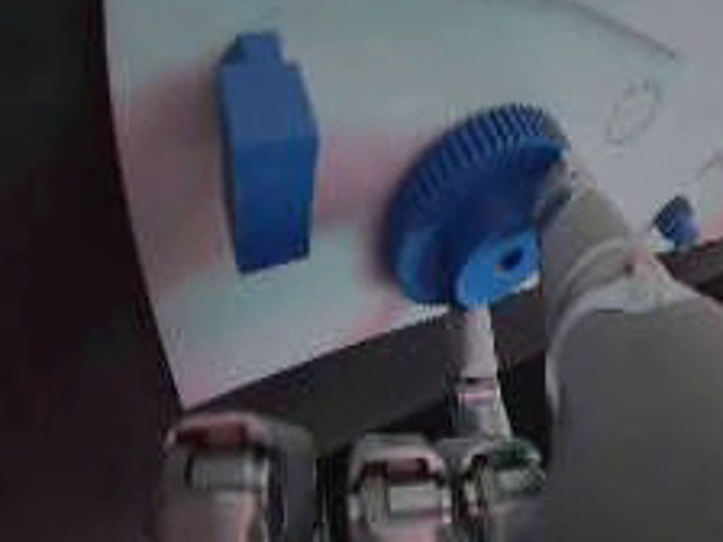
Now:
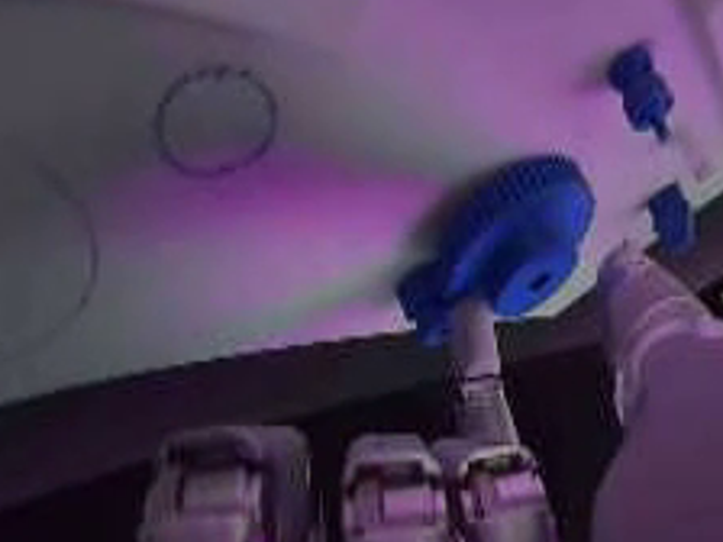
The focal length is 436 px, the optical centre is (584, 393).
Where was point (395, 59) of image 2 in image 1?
[707, 70]
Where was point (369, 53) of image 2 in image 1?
[698, 68]
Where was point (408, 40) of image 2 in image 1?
[714, 60]
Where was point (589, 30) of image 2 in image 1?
out of view
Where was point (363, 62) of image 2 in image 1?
[695, 74]
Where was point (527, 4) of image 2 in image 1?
out of view
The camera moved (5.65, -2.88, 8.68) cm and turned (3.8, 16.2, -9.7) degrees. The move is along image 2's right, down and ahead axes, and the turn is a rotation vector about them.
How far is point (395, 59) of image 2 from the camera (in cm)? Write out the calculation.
In image 1: (707, 70)
Lens distortion: too large to triangulate
Depth by eye ~ 7.3 cm
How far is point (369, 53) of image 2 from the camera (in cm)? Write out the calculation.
In image 1: (698, 68)
Lens distortion: too large to triangulate
Depth by eye ~ 6.8 cm
